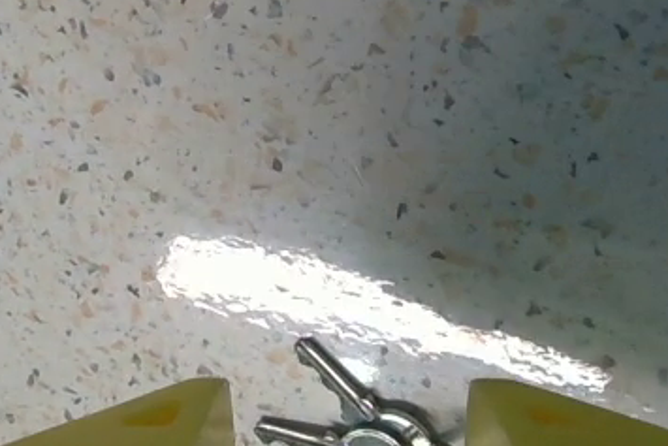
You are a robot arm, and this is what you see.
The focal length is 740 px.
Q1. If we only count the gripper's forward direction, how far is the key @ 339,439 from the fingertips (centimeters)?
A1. 2.4 cm

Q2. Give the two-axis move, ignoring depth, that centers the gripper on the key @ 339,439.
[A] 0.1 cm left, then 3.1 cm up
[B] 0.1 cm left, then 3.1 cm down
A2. B

